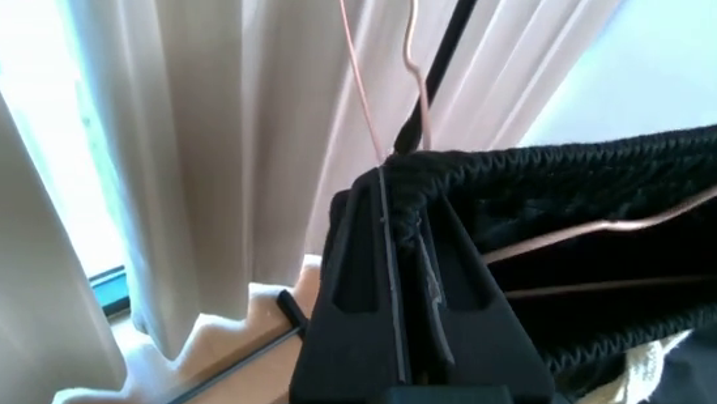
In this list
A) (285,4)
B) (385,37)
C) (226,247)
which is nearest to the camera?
(285,4)

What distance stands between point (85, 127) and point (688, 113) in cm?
147.3

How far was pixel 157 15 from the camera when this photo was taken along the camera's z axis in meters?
0.510

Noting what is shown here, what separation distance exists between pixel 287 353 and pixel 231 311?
193 mm

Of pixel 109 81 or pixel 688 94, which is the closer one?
pixel 109 81

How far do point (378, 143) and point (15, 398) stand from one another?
2.946 ft

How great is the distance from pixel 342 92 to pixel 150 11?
0.361m

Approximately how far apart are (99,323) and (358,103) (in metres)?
0.679

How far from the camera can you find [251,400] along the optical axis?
1.072m

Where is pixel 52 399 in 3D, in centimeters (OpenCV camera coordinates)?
(-68.9, 44.6, 95.6)

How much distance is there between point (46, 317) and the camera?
30.16 inches

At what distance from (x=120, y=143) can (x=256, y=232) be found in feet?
1.692

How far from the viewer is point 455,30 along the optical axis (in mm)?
873

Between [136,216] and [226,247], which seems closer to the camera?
[136,216]

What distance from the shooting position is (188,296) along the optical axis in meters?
0.997

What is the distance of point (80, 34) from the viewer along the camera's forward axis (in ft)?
1.456

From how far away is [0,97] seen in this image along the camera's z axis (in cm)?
44.4

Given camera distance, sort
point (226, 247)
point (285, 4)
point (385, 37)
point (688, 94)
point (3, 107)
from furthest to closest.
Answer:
1. point (688, 94)
2. point (226, 247)
3. point (385, 37)
4. point (285, 4)
5. point (3, 107)

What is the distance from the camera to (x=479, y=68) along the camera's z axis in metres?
1.065

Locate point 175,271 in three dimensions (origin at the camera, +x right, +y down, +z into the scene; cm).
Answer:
(-37.2, 14.1, 86.6)

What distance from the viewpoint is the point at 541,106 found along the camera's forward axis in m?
1.491

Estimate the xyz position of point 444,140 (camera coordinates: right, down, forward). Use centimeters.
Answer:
(25.4, -18.1, 125.3)

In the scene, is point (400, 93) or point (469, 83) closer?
point (400, 93)
